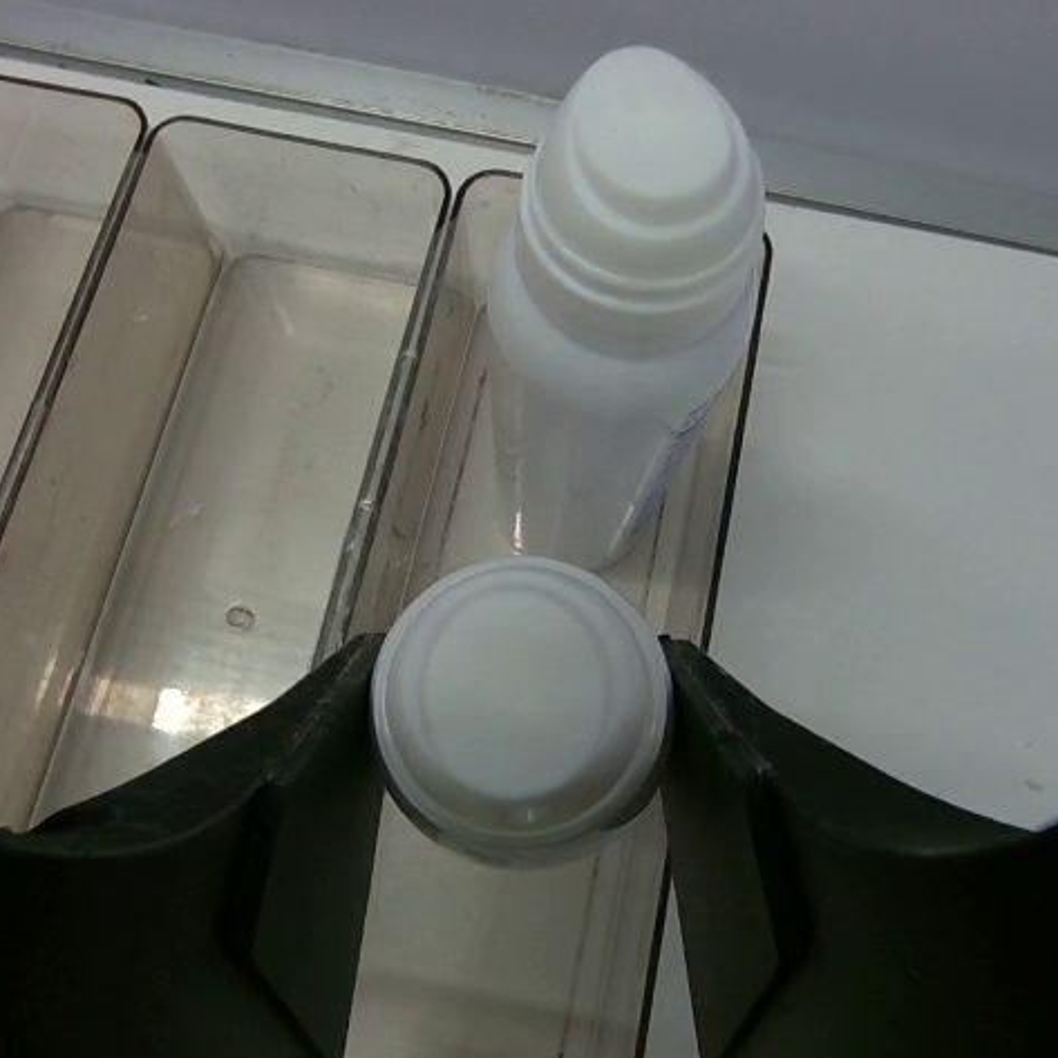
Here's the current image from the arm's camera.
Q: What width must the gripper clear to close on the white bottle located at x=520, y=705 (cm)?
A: Looks like 3.9 centimetres.
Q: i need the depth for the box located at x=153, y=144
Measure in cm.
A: About 21.9 centimetres from the camera.
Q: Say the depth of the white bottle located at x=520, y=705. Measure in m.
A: It's roughly 0.111 metres from the lens.
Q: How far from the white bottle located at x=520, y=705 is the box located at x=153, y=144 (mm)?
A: That's roughly 185 millimetres.
